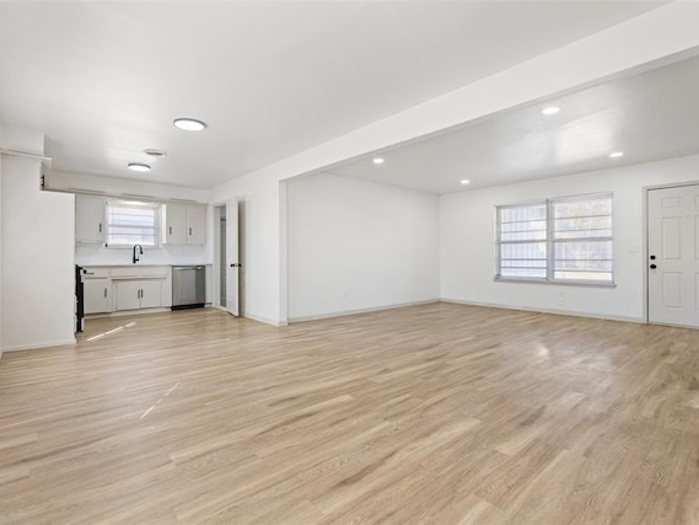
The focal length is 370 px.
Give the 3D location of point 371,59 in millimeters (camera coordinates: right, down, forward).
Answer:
(167, -1507, 2743)

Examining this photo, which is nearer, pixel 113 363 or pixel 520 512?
pixel 520 512

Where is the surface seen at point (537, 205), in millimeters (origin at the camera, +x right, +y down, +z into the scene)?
(3641, -1092, 7037)

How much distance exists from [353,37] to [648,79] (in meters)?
2.49

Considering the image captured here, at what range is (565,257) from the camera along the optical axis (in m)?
6.68

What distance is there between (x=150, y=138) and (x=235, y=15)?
290 centimetres

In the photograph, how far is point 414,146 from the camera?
486 centimetres

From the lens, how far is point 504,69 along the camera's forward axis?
2.84 meters

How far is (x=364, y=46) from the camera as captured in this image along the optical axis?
8.42 feet

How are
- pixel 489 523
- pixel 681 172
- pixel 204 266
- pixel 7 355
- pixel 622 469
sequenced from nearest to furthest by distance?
pixel 489 523, pixel 622 469, pixel 7 355, pixel 681 172, pixel 204 266

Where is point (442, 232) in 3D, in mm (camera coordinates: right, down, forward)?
(2185, -686, 8549)

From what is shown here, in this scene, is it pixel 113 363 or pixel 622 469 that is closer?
pixel 622 469

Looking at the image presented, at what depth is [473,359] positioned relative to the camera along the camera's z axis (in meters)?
3.79

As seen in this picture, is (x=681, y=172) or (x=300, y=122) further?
(x=681, y=172)

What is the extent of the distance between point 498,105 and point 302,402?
2.76 m

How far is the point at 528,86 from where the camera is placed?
2724 millimetres

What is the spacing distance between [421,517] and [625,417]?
179 cm

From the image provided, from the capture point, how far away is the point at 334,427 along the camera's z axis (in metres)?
2.33

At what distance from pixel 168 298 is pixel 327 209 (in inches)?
143

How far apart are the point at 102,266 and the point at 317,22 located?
613 centimetres

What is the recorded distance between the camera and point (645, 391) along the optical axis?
2.86 metres

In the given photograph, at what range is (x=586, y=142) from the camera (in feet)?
15.1

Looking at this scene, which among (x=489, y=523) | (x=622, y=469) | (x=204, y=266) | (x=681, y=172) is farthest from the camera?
(x=204, y=266)
